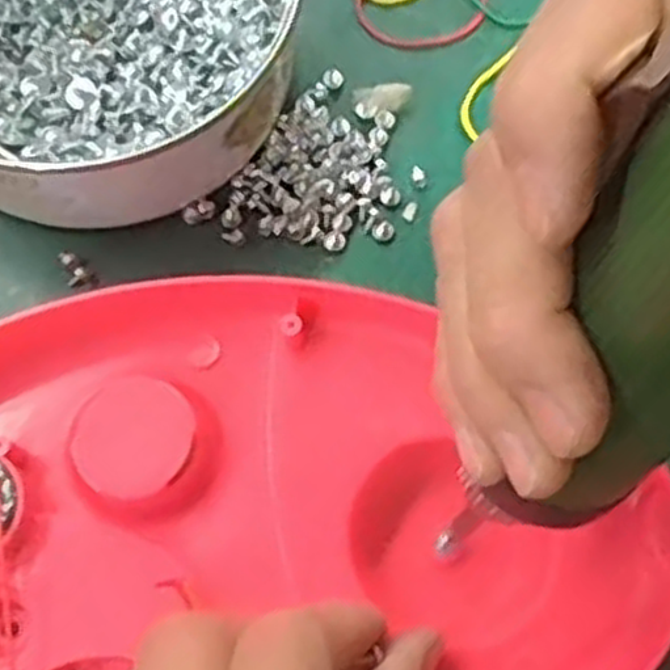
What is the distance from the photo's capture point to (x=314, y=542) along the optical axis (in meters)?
0.267

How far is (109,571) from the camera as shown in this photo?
0.262 meters

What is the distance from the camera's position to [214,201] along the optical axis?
0.328 metres

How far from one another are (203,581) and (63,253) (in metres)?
0.122

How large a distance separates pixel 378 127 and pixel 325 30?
4.5 cm

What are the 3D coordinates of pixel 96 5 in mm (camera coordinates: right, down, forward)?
(-83, -115, 340)

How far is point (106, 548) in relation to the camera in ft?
0.867

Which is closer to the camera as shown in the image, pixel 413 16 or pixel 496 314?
pixel 496 314

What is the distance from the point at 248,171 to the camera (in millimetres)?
332

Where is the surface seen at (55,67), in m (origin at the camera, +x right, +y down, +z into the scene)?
(-0.095, -0.091, 0.334)

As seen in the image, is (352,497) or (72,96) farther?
(72,96)

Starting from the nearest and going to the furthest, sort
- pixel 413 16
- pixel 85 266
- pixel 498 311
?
1. pixel 498 311
2. pixel 85 266
3. pixel 413 16

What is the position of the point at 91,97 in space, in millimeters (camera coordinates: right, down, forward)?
(-81, -79, 326)

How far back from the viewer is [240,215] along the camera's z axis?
328 millimetres

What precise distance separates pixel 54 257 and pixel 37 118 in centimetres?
4.8

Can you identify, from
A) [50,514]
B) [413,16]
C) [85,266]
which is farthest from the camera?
[413,16]

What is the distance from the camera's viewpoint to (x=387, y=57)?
35.2cm

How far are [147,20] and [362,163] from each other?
8.9 centimetres

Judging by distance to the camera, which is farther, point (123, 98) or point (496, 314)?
point (123, 98)

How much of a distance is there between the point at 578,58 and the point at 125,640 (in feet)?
0.609

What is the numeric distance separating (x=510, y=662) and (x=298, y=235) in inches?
5.95

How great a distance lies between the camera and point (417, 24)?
1.168 ft

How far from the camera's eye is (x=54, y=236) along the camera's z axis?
32.4 centimetres
